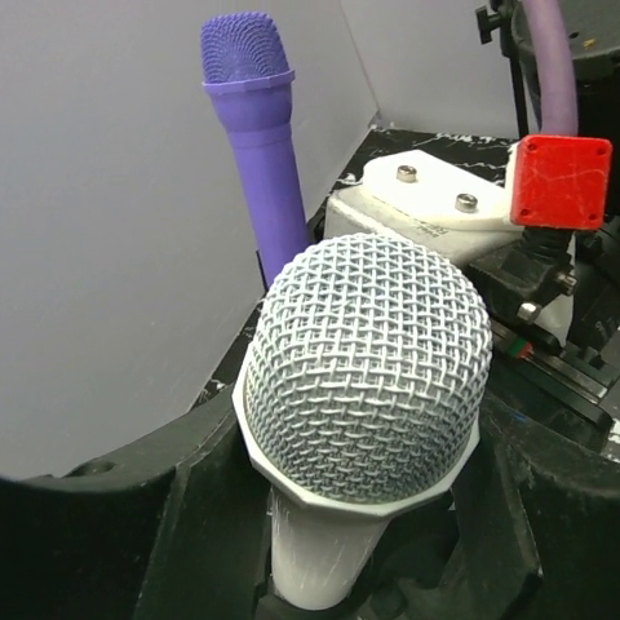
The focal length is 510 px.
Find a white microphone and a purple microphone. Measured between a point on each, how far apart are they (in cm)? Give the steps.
White microphone: pixel (358, 394), depth ≈ 8.3 cm
Purple microphone: pixel (249, 76), depth ≈ 25.8 cm
Difference in the image plane ≈ 14.7 cm
Depth difference = 25.8 - 8.3 = 17.5 cm
Total distance = √(difference in the image plane² + depth difference²) = √(14.7² + 17.5²) = 22.9 cm
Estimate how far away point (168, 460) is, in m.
0.08
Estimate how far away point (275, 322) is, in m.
0.09
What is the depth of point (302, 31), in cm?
71.3
